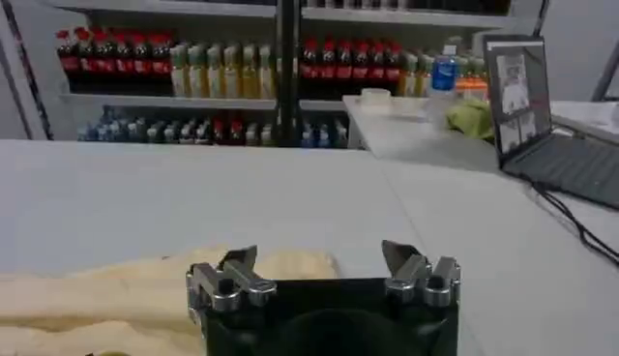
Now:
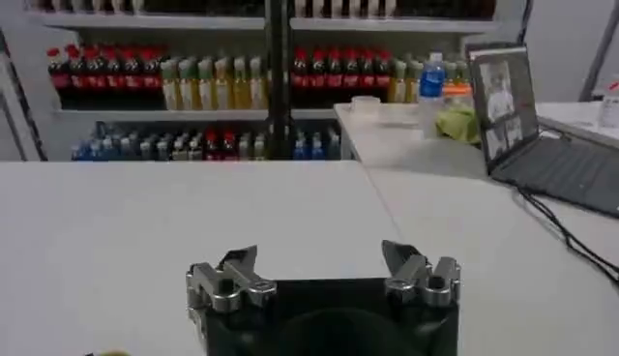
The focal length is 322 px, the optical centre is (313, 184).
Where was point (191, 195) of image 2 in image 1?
[199, 179]
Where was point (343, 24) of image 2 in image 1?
[356, 15]
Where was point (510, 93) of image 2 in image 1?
[525, 87]
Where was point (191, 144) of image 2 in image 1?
[198, 132]
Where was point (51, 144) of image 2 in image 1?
[58, 128]
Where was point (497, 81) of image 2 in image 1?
[513, 74]
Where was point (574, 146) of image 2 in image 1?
[587, 145]
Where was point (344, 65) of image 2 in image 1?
[354, 56]
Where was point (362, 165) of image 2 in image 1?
[372, 156]
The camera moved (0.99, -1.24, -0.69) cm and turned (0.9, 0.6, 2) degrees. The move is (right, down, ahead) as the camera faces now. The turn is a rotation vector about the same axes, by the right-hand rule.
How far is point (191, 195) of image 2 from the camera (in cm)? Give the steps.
Match in image 1: (199, 179)
Lens distortion: small
Corrected for the turn = (199, 179) rotated by (-0.9, -0.6, -2) degrees = (195, 188)
Parallax in y = 188 − 195 = -7 px, too small to triangulate
Depth ≈ 53.3 cm
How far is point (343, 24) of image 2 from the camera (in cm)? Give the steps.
Match in image 1: (356, 15)
Lens distortion: small
Corrected for the turn = (356, 15) rotated by (-0.9, -0.6, -2) degrees = (346, 20)
Parallax in y = 20 − 24 = -4 px, too small to triangulate
Depth ≈ 128.3 cm
